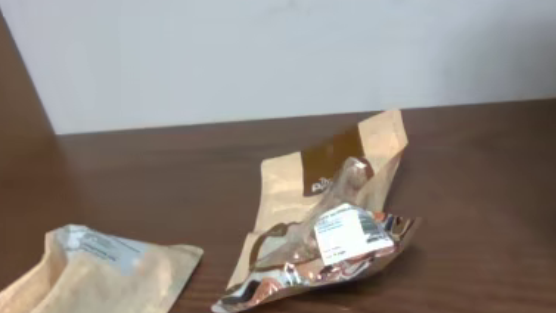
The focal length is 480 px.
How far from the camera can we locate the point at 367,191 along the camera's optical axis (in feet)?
1.302

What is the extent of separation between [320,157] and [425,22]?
21.7cm

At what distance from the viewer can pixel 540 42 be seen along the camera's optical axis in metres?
0.544

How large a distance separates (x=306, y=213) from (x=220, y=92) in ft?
0.944

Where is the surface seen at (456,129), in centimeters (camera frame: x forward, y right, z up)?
(54.0, 20.2, 3.1)

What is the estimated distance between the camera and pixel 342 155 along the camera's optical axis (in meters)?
0.461

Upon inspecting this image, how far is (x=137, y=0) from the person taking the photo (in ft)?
2.058

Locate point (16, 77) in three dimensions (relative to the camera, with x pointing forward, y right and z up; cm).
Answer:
(69.2, -36.9, 11.1)

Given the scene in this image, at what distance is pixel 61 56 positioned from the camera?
2.267 ft

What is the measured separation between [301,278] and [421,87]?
363 mm

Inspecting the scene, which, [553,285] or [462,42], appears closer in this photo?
[553,285]

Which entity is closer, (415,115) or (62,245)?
(62,245)

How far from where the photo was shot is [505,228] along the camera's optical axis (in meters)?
0.375

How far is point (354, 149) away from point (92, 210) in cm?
29.3

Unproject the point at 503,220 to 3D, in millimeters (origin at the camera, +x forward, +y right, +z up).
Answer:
(385, 185, -53)

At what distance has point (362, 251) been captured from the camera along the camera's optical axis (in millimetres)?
318

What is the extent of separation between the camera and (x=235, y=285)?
1.187 ft

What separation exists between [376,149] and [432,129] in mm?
142

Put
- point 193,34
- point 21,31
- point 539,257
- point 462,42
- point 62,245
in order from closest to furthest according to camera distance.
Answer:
point 539,257 < point 62,245 < point 462,42 < point 193,34 < point 21,31

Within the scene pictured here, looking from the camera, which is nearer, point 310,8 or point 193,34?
point 310,8

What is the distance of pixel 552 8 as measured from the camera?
1.726 feet

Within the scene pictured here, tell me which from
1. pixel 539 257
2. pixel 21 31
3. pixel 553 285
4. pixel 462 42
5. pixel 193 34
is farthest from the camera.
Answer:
pixel 21 31

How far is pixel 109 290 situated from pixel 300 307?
142 millimetres
